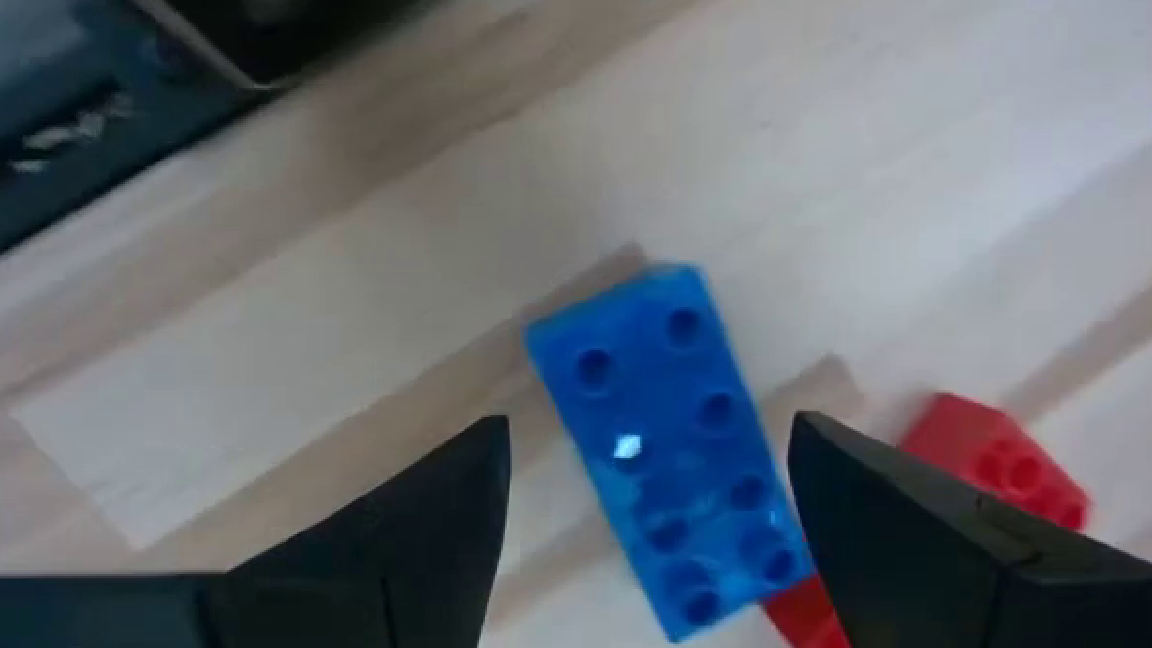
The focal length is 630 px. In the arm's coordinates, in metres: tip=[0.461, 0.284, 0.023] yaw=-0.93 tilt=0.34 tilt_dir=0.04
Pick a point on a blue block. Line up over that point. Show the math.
Blue block: pixel (677, 468)
Where the gripper would land: (652, 442)
Error right in the image ≈ 0.004 m
Error up in the image ≈ -0.004 m
Image right, in the arm's axes = (cos(yaw), sin(yaw)) = (cos(-0.93), sin(-0.93)) = (0.598, -0.802)
Image up, in the arm's axes = (-sin(yaw), cos(yaw)) = (0.802, 0.598)
Move = error right × image right + error up × image up = 0.004 × (0.598, -0.802) + (-0.004) × (0.802, 0.598) = (-0.001, -0.006) m
Target = tip + move = (0.461, 0.284) + (-0.001, -0.006) = (0.460, 0.278) m
Length of the move = √((-0.001)² + (-0.006)²) = 0.006 m
Already lined up (within 0.02 m)? 0.006 < 0.02, so yes
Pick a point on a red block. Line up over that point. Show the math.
Red block: pixel (994, 468)
Where the gripper would land: (652, 442)
Error right in the image ≈ 0.070 m
Error up in the image ≈ -0.008 m
Image right, in the arm's axes = (cos(yaw), sin(yaw)) = (cos(-0.93), sin(-0.93)) = (0.598, -0.802)
Image up, in the arm's axes = (-sin(yaw), cos(yaw)) = (0.802, 0.598)
Move = error right × image right + error up × image up = 0.070 × (0.598, -0.802) + (-0.008) × (0.802, 0.598) = (0.035, -0.061) m
Target = tip + move = (0.461, 0.284) + (0.035, -0.061) = (0.496, 0.223) m
Length of the move = √(0.035² + (-0.061)²) = 0.070 m
Already lined up (within 0.02 m)? 0.070 ≥ 0.02, so no
